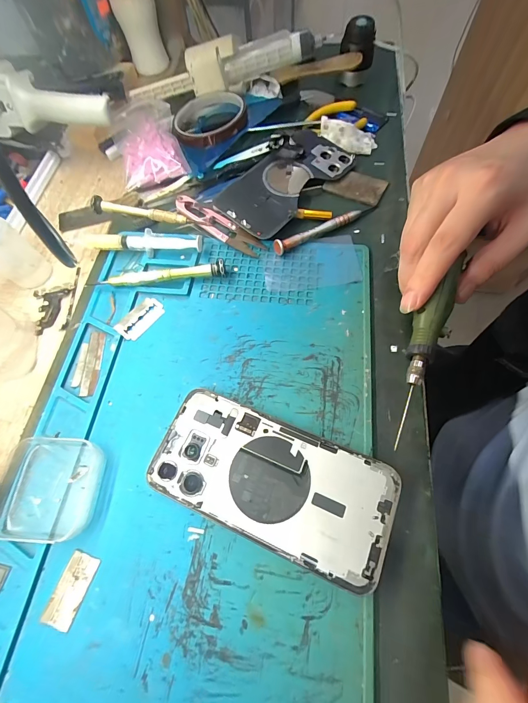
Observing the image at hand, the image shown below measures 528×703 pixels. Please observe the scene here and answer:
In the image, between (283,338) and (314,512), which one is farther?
(283,338)

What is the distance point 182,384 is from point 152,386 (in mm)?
24

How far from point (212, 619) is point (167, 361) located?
0.175 m

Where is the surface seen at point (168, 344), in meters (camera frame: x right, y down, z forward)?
(-0.081, -0.006, 0.264)

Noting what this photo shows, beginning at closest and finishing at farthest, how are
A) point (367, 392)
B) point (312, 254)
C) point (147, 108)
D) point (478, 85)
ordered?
1. point (367, 392)
2. point (312, 254)
3. point (147, 108)
4. point (478, 85)

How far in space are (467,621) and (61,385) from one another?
0.461 metres

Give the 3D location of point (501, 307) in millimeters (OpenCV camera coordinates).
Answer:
(270, -50, 353)

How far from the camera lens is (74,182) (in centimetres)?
36.5

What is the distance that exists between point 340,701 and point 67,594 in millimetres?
169

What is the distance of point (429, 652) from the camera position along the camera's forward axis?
0.176 m

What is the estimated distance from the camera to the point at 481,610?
0.307 metres

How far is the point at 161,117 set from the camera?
366 mm

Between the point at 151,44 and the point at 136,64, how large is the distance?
38 millimetres

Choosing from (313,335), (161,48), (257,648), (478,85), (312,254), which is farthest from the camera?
(478,85)

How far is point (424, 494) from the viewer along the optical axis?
8.15 inches

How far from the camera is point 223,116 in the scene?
0.370m

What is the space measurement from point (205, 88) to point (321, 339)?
350 mm

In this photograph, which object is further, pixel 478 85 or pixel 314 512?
pixel 478 85

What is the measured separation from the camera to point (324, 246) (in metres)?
0.292

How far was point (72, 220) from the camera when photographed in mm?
336

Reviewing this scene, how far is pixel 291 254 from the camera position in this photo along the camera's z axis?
0.291m

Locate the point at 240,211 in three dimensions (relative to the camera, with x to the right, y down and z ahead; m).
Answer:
(-0.022, -0.133, 0.296)

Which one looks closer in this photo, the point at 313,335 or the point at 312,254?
the point at 313,335
